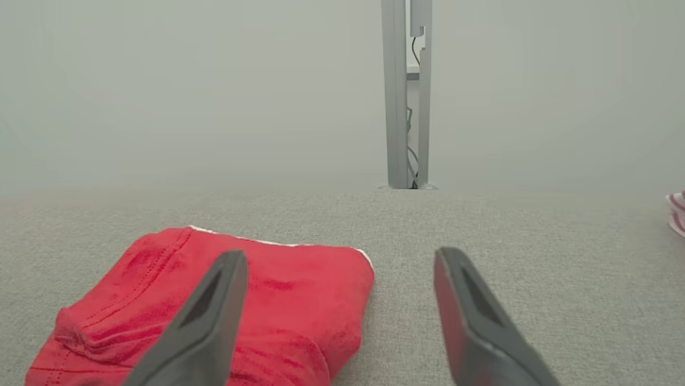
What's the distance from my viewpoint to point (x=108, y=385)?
0.200m
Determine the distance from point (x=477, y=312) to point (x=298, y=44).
0.739m
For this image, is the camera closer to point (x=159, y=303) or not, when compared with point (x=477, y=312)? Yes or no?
No
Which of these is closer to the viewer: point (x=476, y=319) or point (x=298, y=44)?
Point (x=476, y=319)
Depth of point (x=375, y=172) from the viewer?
0.826m
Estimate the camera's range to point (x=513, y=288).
0.311m
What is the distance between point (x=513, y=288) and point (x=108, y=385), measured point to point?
0.248m
